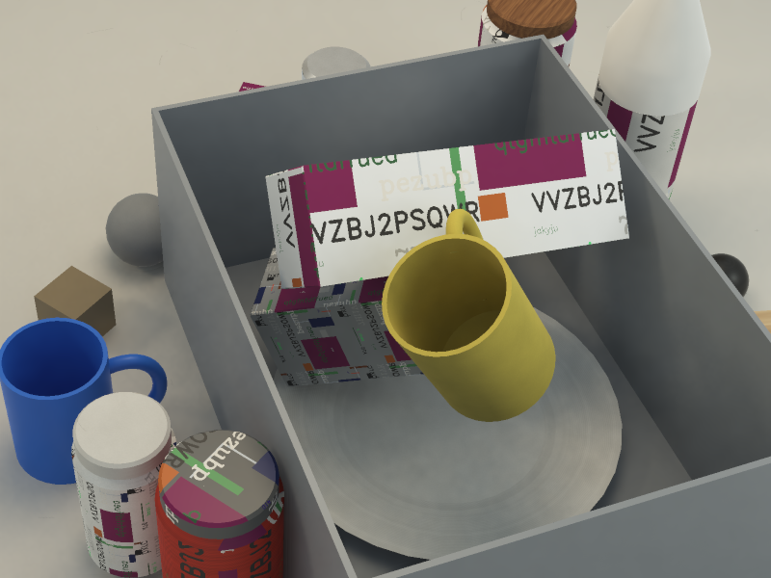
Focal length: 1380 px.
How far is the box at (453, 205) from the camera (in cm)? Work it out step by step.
Real size ≈ 23.4 cm
Opposite edges: (274, 231), (621, 181)
Size in the image = √((621 − 274)² + (231 − 181)²) = 351 px
Depth = focal length × real size / size in the image = 1380 × 23.4 / 351 = 92.0 cm
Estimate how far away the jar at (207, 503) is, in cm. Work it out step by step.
Real size ≈ 7.3 cm
Opposite edges: (155, 503), (283, 503)
Size in the image = 283 − 155 = 128 px
Depth = focal length × real size / size in the image = 1380 × 7.3 / 128 = 78.7 cm
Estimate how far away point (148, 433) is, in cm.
81.2
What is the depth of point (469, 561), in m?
0.715
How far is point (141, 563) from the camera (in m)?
0.866
